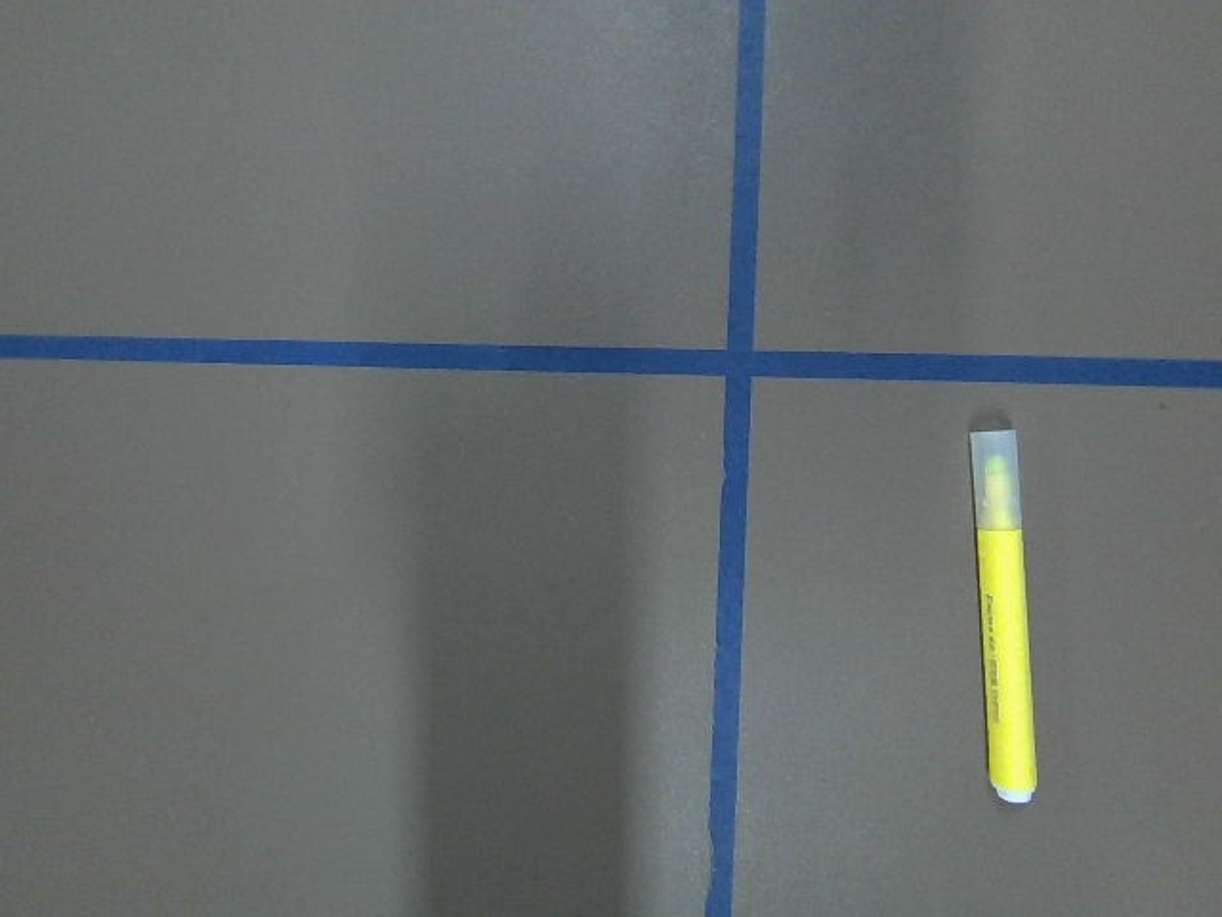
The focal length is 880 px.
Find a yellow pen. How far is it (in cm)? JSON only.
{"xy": [995, 449], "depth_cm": 32.1}
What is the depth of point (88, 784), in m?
0.373
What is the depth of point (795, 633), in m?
0.339
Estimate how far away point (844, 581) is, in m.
0.336
